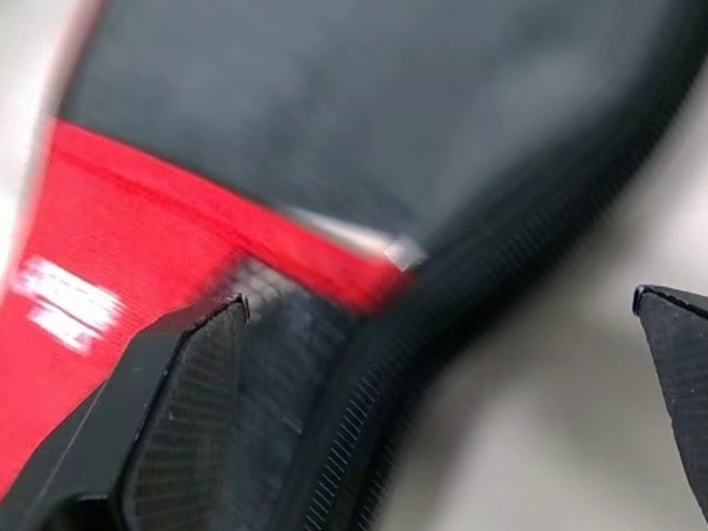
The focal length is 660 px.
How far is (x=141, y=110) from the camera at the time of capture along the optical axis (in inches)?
6.97

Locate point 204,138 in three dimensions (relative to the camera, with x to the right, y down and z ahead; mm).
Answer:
(-38, -32, 165)

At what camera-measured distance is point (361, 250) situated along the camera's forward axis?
0.14m

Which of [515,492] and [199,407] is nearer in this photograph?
[199,407]

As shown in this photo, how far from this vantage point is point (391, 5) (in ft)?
0.51

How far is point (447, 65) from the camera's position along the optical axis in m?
0.14

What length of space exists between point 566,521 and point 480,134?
0.249ft

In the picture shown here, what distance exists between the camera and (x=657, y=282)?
0.12 meters

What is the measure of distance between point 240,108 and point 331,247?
0.05 m

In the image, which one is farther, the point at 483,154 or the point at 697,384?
the point at 483,154

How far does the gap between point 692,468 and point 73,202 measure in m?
0.15

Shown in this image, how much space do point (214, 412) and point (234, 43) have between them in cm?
11.7

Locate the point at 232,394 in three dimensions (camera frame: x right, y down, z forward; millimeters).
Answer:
(-18, 19, 95)

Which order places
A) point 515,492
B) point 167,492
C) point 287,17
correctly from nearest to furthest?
point 167,492
point 515,492
point 287,17

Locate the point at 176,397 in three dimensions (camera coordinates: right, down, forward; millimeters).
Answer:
(-20, 15, 74)

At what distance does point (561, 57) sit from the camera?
0.427 feet

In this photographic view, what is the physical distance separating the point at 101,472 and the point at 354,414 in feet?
0.23

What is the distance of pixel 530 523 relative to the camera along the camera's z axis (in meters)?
0.12

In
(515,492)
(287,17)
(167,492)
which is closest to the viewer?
(167,492)

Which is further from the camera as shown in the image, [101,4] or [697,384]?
[101,4]

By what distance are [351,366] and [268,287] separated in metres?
0.03

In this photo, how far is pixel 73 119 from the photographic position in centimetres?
18.5

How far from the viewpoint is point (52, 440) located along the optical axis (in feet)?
0.22
